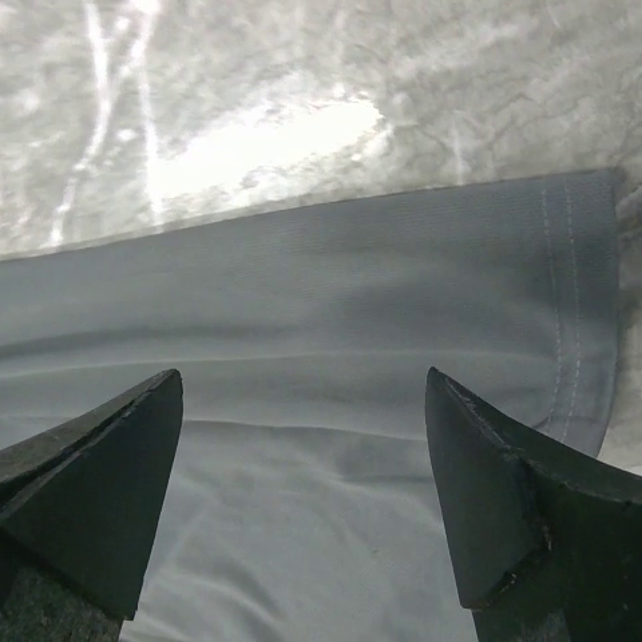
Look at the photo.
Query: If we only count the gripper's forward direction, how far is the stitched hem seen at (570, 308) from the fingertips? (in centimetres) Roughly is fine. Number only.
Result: 4
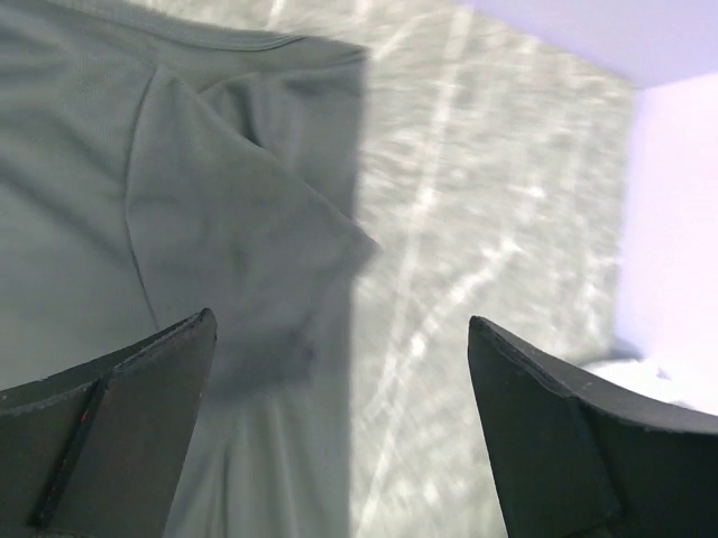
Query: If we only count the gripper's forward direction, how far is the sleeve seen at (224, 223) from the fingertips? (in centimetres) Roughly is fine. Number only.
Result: 10
